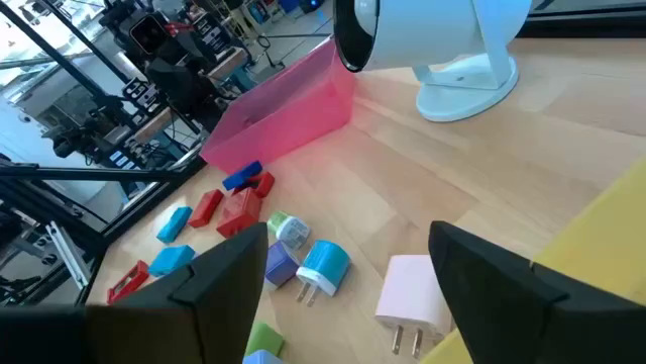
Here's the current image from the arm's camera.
[request] If things can only be pushed leftward in the camera's view, which of the pink plug block located at <411, 306> or the red plug adapter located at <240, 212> should be pushed to widen the gap between them?
[reply] The red plug adapter.
[request] Using top-left origin pixel coordinates, which of the pink plug block located at <411, 306> or the red plug adapter has the maximum vertical coordinate?
[reply] The pink plug block.
[request] If something were placed exactly halfway between the red plug adapter and the pink plug block located at <411, 306>, would it appear to the right of the red plug adapter?
[reply] Yes.
